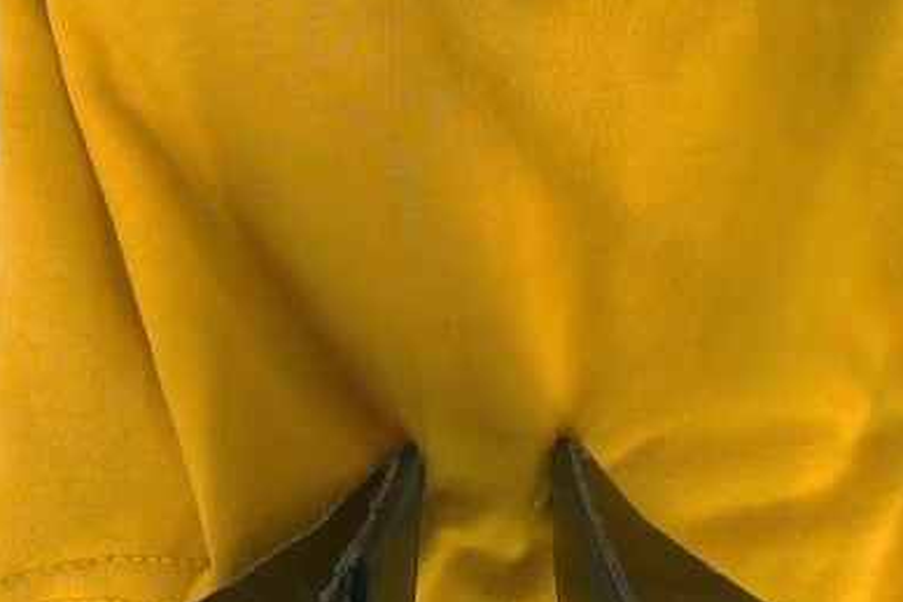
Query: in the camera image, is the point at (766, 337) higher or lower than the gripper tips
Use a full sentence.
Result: In the camera image, the point at (766, 337) appears higher than the gripper tips.
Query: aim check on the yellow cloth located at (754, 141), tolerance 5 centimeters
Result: no
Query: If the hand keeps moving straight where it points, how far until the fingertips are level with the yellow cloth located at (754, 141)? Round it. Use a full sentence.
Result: Moving straight along its axis, the tool tip reaches the level of the yellow cloth located at (754, 141) after 1 inch.
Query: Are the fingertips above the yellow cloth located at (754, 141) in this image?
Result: No.
